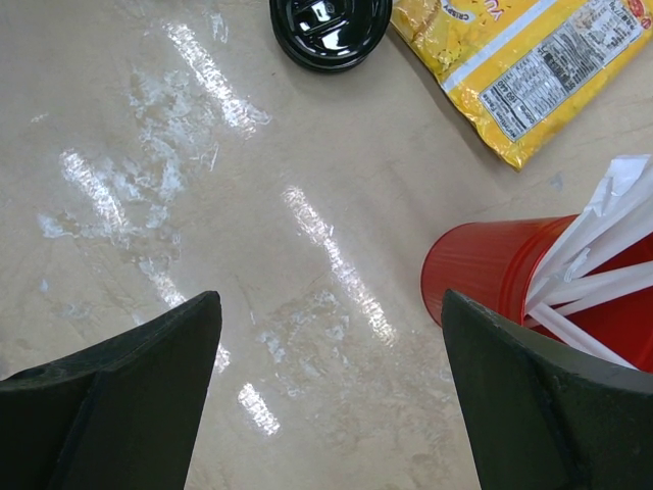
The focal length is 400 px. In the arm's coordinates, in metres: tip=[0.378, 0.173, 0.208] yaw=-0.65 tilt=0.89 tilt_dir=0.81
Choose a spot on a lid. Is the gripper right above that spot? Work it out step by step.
Lid: at (328, 36)
Where the gripper would land: (301, 274)
Offset right in the image ≈ 0.017 m
Offset up in the image ≈ 0.184 m
Image right, in the arm's axes = (cos(yaw), sin(yaw)) = (cos(-0.65), sin(-0.65)) = (0.796, -0.605)
Image up, in the arm's axes = (-sin(yaw), cos(yaw)) = (0.605, 0.796)
Move = offset right · image right + offset up · image up = 0.017 · (0.796, -0.605) + 0.184 · (0.605, 0.796) = (0.125, 0.136) m
Goal = tip + move = (0.378, 0.173) + (0.125, 0.136) = (0.503, 0.309) m
Length of the move = √(0.125² + 0.136²) = 0.185 m
Lined up (within 0.02 m)? 0.185 ≥ 0.02, so no
